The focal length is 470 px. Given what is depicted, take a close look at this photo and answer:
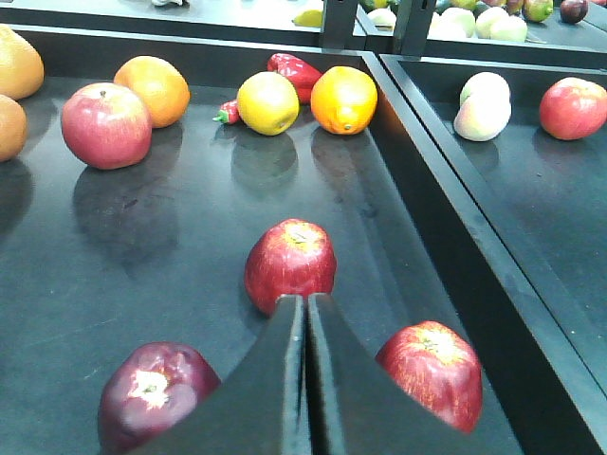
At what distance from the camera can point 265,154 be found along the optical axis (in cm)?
62.4

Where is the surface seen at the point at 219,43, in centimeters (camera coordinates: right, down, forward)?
(-13.1, -27.2, 75.3)

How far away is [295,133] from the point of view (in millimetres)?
682

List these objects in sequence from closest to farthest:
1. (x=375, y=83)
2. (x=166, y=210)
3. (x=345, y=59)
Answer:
(x=166, y=210)
(x=375, y=83)
(x=345, y=59)

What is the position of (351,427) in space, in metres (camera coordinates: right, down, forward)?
(0.007, 0.029, 0.064)

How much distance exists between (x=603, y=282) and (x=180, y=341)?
42.5cm

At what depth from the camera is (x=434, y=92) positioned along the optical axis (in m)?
0.818

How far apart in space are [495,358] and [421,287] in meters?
0.100

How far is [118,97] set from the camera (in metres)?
0.523

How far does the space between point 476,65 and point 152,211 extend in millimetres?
598

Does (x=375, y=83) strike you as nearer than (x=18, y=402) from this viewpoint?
No

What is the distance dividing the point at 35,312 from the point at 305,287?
22.0 centimetres

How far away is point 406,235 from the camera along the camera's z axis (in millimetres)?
516

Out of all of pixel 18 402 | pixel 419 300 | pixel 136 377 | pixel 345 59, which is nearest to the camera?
pixel 136 377

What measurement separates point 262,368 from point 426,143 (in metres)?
0.501

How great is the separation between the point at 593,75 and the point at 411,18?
13.59 inches

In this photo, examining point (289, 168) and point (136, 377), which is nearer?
point (136, 377)

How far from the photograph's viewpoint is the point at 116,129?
50.8cm

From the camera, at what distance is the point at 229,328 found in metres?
0.390

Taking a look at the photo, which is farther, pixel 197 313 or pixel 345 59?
pixel 345 59

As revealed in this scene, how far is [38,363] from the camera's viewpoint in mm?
347

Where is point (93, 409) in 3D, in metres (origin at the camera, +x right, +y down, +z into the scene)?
(-0.142, 0.135, 0.324)

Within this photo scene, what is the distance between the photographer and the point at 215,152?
2.024 ft
